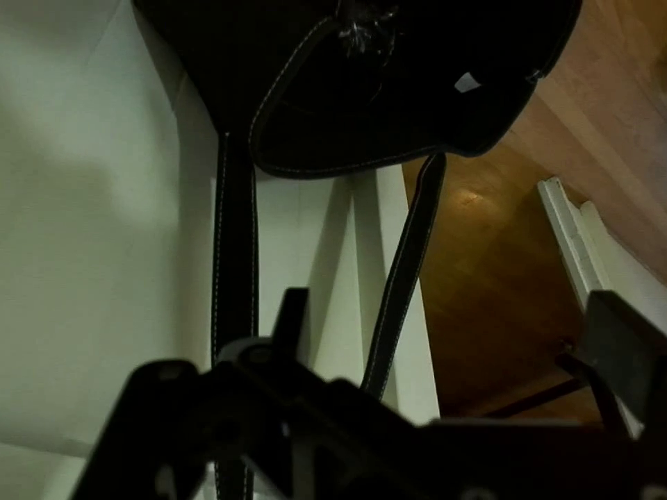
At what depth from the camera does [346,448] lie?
3.25 inches

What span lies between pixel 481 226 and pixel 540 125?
448 mm

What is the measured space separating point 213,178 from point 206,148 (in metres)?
0.039

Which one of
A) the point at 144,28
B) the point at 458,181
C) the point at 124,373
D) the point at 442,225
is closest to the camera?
the point at 124,373

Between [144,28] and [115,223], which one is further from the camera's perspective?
[144,28]

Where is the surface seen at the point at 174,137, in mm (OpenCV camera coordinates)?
(-158, -112, 512)

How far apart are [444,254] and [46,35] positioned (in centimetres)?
165.6

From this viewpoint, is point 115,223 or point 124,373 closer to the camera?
point 124,373

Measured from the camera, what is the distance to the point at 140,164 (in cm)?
46.3

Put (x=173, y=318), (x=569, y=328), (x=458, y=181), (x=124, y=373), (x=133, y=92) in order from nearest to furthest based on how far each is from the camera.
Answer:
1. (x=124, y=373)
2. (x=173, y=318)
3. (x=133, y=92)
4. (x=458, y=181)
5. (x=569, y=328)

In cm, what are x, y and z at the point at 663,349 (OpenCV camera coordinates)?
(8.0, 2.4, 12.2)

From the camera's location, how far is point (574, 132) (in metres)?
1.520

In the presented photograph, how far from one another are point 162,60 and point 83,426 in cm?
39.3

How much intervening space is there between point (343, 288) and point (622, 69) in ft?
3.954

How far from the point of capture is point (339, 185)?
2.283 feet

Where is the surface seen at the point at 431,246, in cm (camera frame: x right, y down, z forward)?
(37.4, -1.2, 192.7)

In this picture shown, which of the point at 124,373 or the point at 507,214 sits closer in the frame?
the point at 124,373

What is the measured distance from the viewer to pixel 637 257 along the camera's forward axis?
1.989 metres

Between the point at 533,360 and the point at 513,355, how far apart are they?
0.439 ft

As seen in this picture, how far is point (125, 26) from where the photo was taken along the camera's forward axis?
0.544 m

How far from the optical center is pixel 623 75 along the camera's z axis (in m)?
1.371

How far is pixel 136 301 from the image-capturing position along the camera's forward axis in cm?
39.2

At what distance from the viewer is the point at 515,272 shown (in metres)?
2.046
